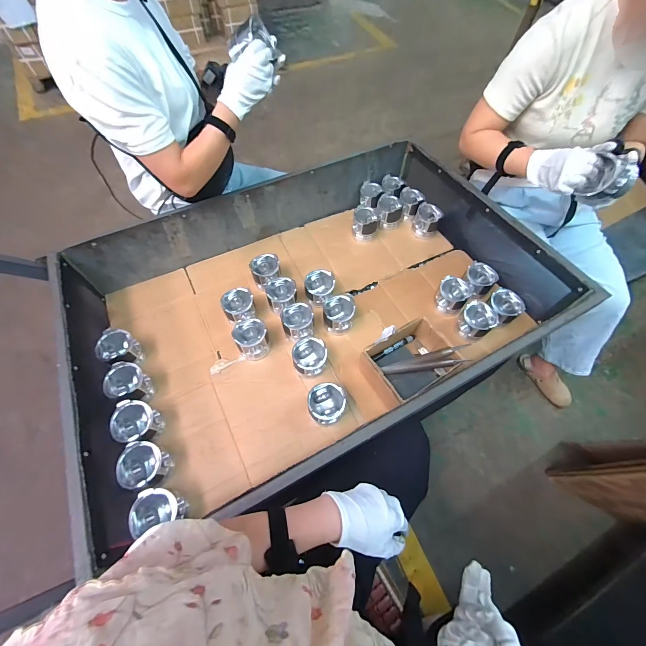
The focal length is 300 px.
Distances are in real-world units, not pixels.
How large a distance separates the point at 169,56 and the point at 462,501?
1.471m

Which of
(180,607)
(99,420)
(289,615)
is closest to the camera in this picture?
(180,607)

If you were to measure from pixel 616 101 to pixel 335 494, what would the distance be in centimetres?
99.1

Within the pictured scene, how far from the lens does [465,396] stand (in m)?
1.220

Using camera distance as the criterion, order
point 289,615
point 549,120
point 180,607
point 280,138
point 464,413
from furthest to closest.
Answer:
point 280,138 > point 464,413 > point 549,120 > point 289,615 > point 180,607

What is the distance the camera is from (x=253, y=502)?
45.9 centimetres

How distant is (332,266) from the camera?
96.8 cm

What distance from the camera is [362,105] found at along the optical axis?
2342 mm

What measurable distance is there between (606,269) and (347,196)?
0.799 metres

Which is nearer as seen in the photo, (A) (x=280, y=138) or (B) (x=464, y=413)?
(B) (x=464, y=413)

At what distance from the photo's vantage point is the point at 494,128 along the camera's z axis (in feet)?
2.418

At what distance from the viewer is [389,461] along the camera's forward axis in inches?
24.39

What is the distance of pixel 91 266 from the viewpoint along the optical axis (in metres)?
0.786

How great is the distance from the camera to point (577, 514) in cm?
100.1

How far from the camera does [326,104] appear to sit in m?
2.396

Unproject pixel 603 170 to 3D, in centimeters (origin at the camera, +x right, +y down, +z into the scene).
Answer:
(58.7, -31.9, 62.3)

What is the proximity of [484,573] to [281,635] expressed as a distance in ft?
1.153

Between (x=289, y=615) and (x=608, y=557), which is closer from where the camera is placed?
(x=289, y=615)

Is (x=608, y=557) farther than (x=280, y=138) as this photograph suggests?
No

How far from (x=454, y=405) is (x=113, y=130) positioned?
4.430ft

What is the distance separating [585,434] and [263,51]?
1556 millimetres

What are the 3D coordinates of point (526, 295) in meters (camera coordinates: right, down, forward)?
(0.569, -0.077, 0.832)

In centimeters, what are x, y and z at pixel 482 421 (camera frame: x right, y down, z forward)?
(62.5, 38.7, 116.4)
